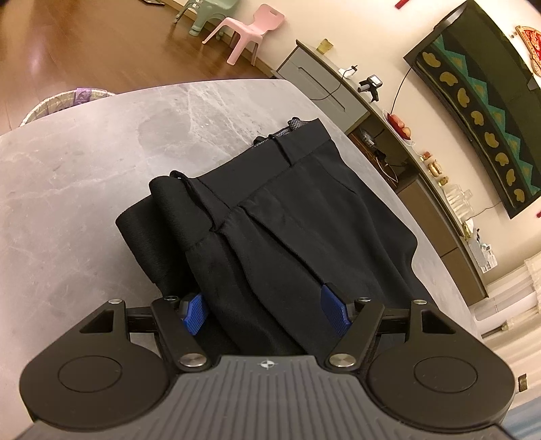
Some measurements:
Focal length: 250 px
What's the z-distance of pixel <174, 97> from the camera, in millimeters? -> 254 mm
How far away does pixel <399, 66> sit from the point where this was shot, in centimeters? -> 136.0 cm
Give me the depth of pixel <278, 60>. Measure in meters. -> 1.765 m
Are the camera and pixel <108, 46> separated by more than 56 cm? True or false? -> true
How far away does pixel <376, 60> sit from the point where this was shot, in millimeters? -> 1423 mm
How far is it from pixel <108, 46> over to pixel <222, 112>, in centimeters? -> 152.1 cm
